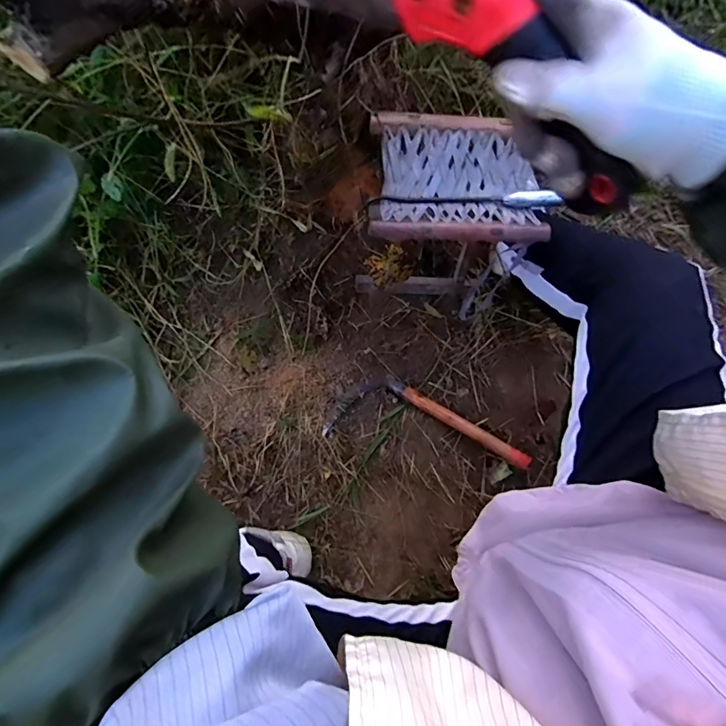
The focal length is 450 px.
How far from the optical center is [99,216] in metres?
0.92

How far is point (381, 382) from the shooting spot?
0.87m

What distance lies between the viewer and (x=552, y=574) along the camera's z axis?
10.24 inches

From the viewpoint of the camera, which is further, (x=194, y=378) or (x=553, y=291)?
(x=194, y=378)

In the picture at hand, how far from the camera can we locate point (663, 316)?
21.37 inches

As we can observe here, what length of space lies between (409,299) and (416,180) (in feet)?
0.92

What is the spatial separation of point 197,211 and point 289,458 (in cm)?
60.7

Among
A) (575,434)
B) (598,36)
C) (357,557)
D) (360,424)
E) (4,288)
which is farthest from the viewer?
(360,424)

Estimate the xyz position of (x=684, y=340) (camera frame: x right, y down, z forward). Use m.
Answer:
(0.380, -0.026, 0.536)

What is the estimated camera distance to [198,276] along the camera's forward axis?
99.0 cm

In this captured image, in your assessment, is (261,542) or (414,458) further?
(414,458)

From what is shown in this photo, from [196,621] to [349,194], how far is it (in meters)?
0.94

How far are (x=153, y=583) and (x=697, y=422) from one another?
296mm

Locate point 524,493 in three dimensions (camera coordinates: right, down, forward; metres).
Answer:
(0.202, 0.163, 0.564)

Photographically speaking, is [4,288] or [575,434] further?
[575,434]

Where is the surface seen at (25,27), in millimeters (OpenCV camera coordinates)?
(-201, -200, 270)

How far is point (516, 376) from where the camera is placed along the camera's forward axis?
0.86m

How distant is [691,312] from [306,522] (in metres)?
0.65

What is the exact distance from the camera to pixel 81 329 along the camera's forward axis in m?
0.20

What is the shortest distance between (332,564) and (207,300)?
1.939ft

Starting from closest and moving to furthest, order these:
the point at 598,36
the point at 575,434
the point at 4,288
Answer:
the point at 4,288 < the point at 598,36 < the point at 575,434

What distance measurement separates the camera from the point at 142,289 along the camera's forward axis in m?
0.95

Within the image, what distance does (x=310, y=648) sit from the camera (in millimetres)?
210
